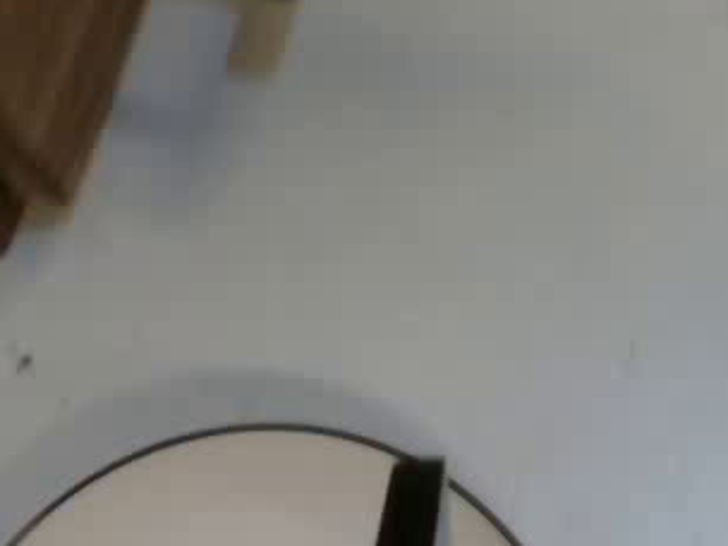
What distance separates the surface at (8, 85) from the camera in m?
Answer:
Approximately 0.385 metres.
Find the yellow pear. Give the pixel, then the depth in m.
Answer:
I can't spot any yellow pear.
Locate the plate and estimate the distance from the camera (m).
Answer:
(209, 537), 0.435 metres
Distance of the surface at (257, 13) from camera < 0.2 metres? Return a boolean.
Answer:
False
